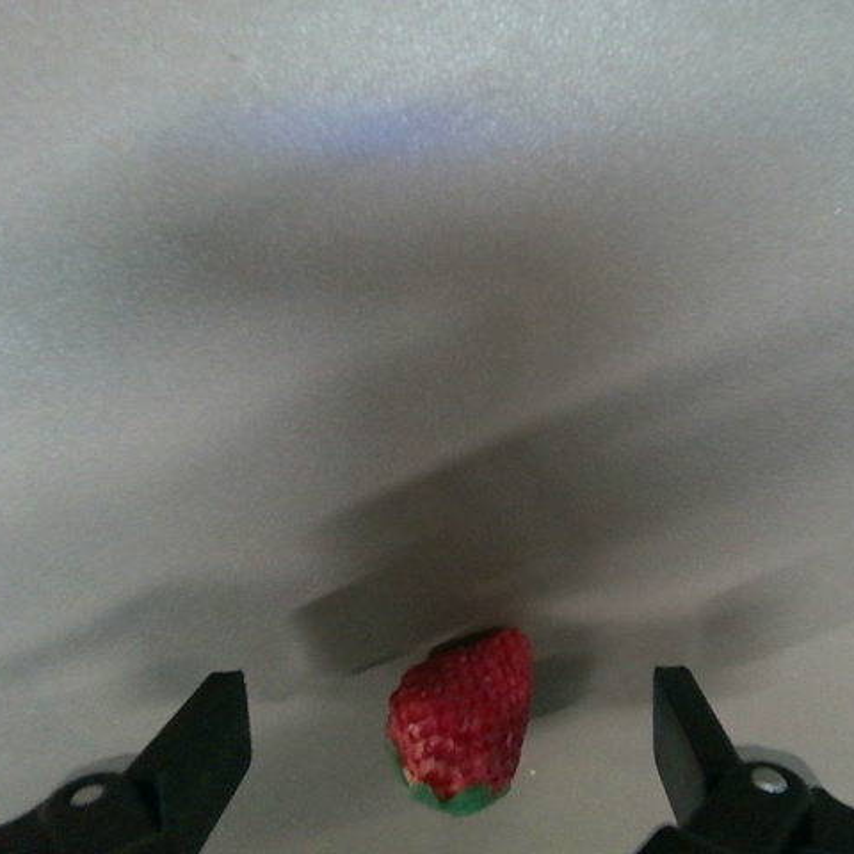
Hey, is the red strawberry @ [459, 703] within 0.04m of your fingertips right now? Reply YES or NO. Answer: YES
